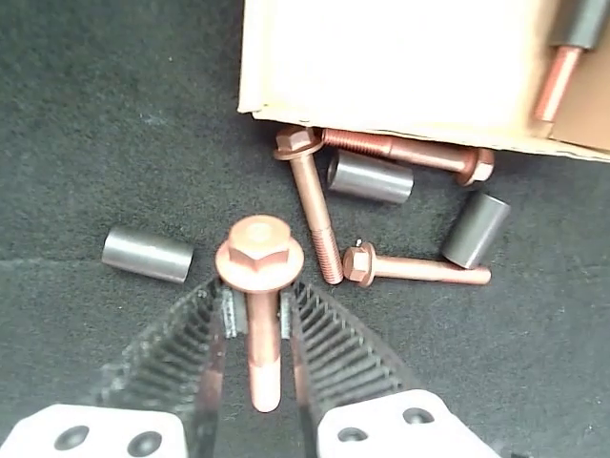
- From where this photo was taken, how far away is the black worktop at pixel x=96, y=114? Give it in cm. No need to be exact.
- 16 cm
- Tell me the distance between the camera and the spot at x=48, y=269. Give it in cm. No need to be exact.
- 18 cm
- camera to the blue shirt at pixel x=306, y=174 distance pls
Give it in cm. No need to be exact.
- Not found
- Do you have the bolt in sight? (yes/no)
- Yes
